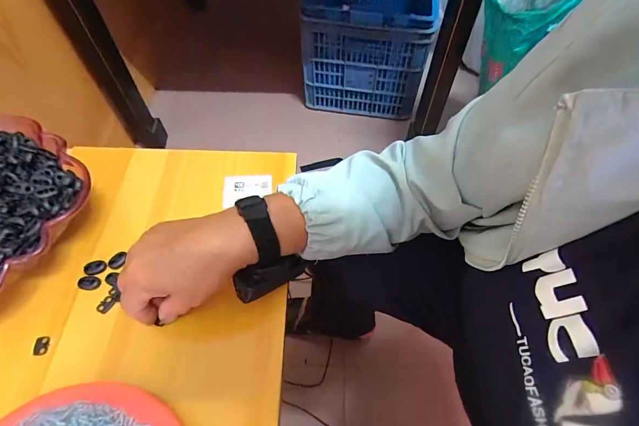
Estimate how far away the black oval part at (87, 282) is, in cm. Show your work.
Opposite edges: (77, 283), (101, 283)
True size ≈ 2.5 cm
Size in the image = 101 - 77 = 24 px
Focal length ≈ 340 px
Depth = focal length * true size / size in the image = 340 * 2.5 / 24 = 35.4 cm
